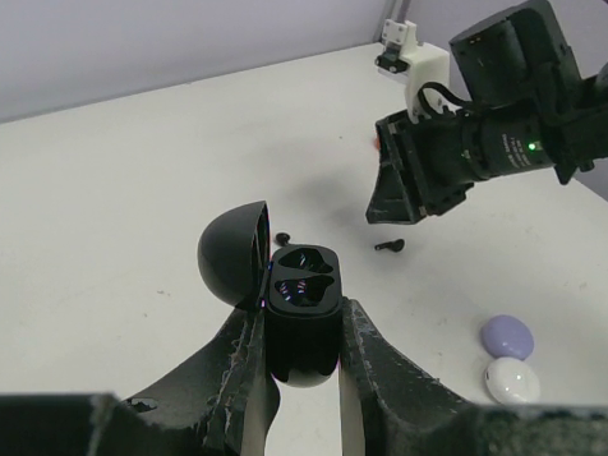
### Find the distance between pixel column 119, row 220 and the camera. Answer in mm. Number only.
498

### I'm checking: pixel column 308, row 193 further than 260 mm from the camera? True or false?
true

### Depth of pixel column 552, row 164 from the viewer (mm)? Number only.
374

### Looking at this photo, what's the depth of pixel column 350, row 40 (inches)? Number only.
35.5

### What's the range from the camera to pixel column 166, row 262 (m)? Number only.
0.474

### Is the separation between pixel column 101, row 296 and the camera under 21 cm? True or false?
false

